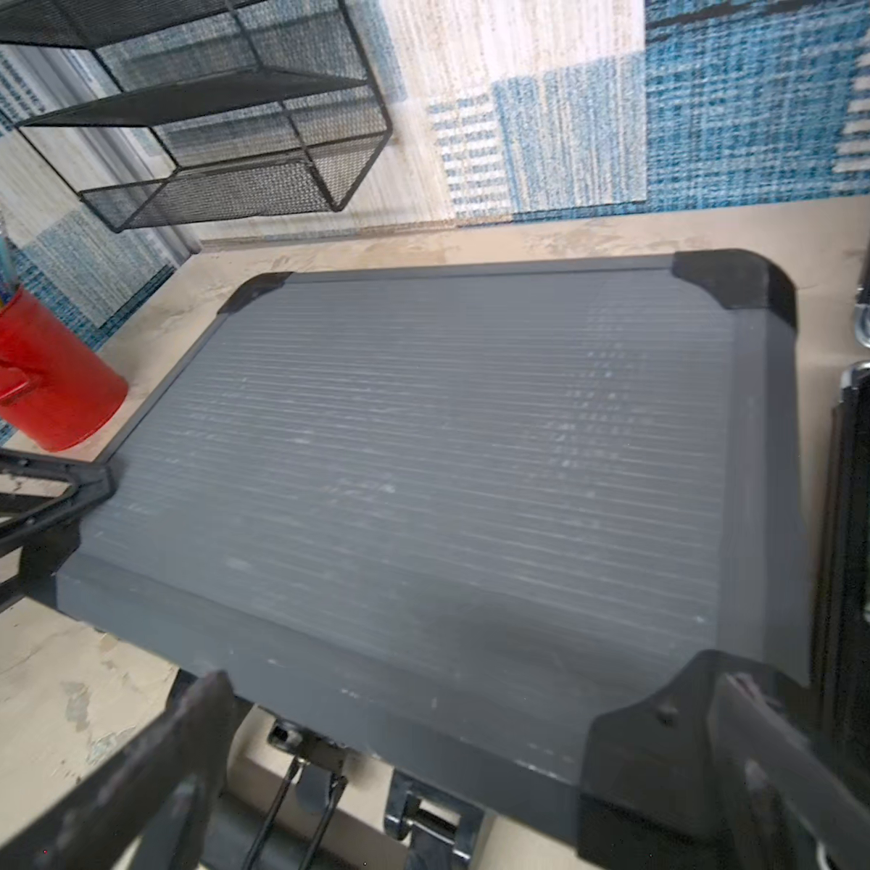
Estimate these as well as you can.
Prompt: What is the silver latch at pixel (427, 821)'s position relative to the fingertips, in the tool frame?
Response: Left 2 centimetres / down 11 centimetres / forward 4 centimetres.

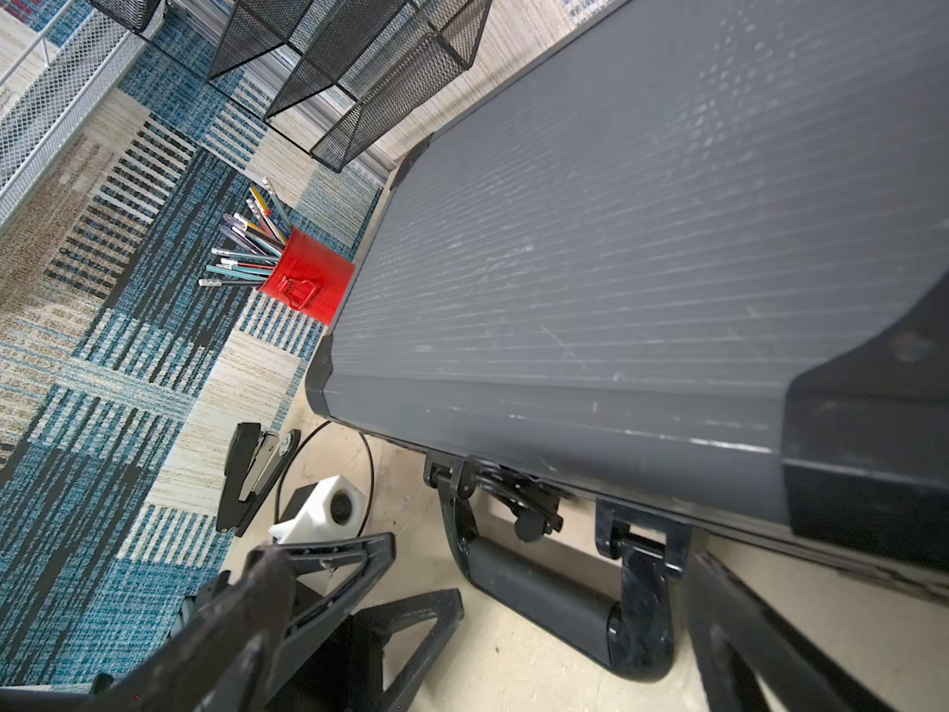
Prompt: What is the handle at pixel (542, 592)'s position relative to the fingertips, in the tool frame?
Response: Right 2 centimetres / down 9 centimetres / forward 6 centimetres.

